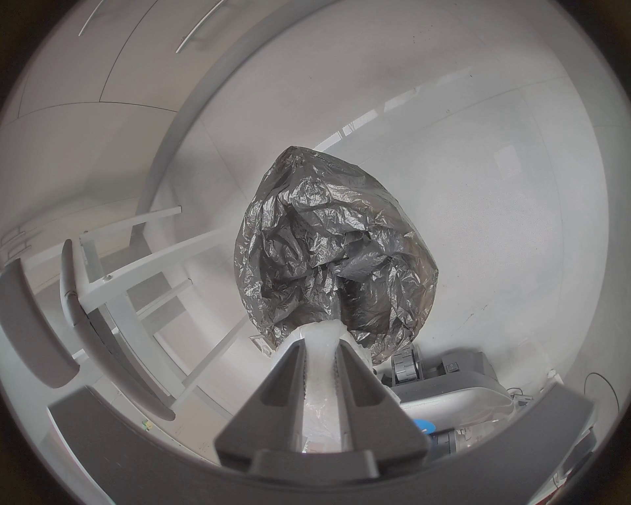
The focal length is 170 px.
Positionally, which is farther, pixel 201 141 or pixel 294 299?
pixel 201 141

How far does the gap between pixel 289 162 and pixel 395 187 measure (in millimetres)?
265

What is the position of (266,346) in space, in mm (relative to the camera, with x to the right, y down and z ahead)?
(-213, 401, 659)

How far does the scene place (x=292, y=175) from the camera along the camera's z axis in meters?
0.154

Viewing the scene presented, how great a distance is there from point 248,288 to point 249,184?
34.2cm

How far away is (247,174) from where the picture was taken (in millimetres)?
418

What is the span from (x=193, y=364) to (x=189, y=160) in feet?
5.642

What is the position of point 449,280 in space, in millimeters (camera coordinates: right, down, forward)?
(339, 70, 357)

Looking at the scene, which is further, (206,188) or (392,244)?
(206,188)

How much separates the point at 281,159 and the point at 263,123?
1.010ft

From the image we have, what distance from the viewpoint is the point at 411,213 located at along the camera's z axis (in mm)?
339

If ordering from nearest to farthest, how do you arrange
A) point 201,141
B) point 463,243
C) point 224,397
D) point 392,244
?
1. point 392,244
2. point 463,243
3. point 201,141
4. point 224,397

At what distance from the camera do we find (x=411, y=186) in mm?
319

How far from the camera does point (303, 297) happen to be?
0.227 m

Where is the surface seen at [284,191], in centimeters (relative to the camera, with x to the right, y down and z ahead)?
(-2.8, -5.6, 14.8)

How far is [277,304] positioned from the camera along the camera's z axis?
0.682ft

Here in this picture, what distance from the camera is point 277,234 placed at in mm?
179

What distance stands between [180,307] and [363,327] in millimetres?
1012

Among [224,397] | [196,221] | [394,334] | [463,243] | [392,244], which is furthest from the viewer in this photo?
[224,397]

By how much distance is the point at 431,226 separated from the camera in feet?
1.094

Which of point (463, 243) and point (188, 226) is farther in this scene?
point (188, 226)

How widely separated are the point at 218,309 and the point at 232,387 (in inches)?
37.25

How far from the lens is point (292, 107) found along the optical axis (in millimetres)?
324
